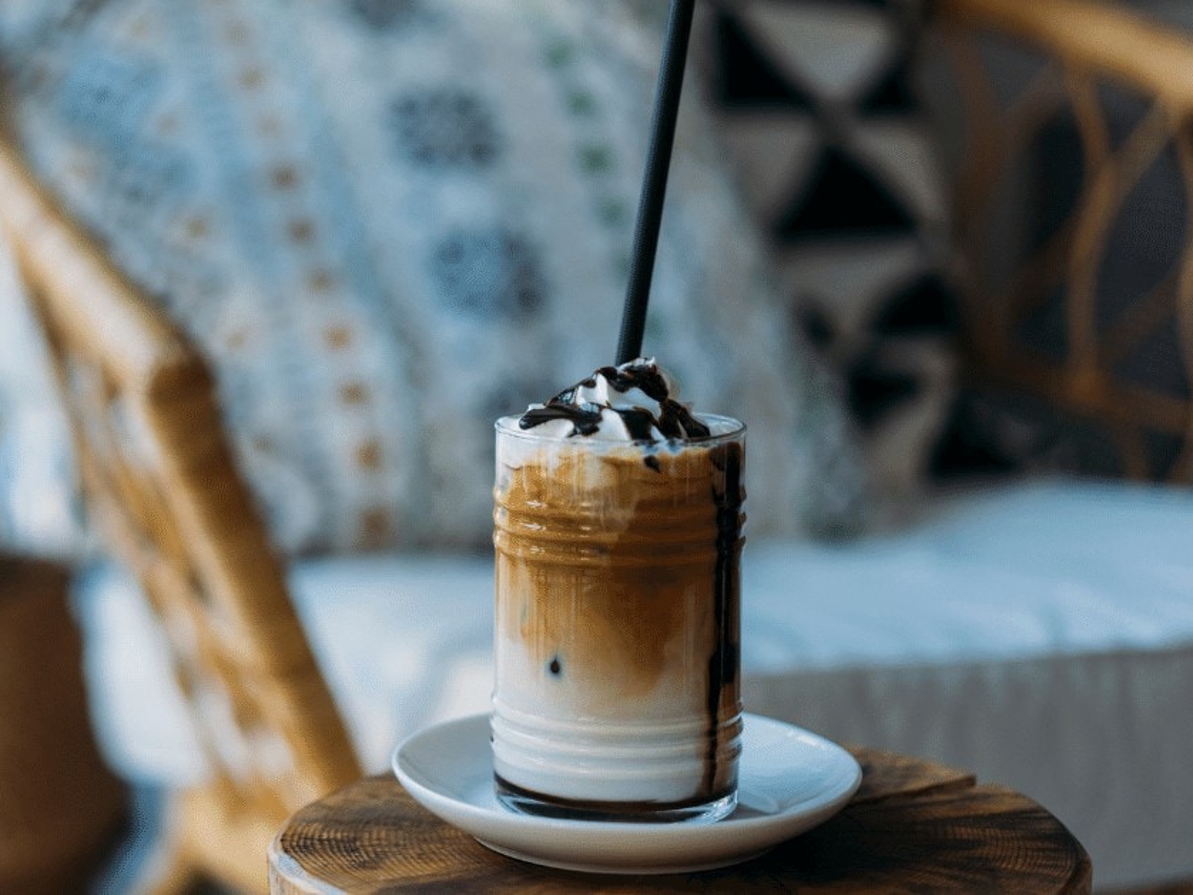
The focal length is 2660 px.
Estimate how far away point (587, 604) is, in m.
0.830
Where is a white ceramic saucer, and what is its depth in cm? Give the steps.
Position in the image: (757, 821)
Edges: (398, 781), (847, 801)
Apparent size = sqrt((847 - 398)**2 + (801 - 781)**2) = 449 px
True size ~ 14.2 cm
Depth = focal length * true size / apparent size = 2660 * 14.2 / 449 = 84.1 cm
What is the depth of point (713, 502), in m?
0.835
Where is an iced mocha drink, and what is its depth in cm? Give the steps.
Position in the image: (619, 604)
Edges: (616, 817), (619, 368)
Apparent size = sqrt((619 - 616)**2 + (817 - 368)**2) = 449 px
True size ~ 14.1 cm
Depth = focal length * true size / apparent size = 2660 * 14.1 / 449 = 83.5 cm
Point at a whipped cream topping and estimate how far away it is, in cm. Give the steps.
Position in the image: (617, 408)
Edges: (523, 412), (687, 408)
Apparent size = sqrt((687 - 523)**2 + (412 - 408)**2) = 164 px
True size ~ 5.2 cm
Depth = focal length * true size / apparent size = 2660 * 5.2 / 164 = 84.3 cm
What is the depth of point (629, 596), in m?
0.828
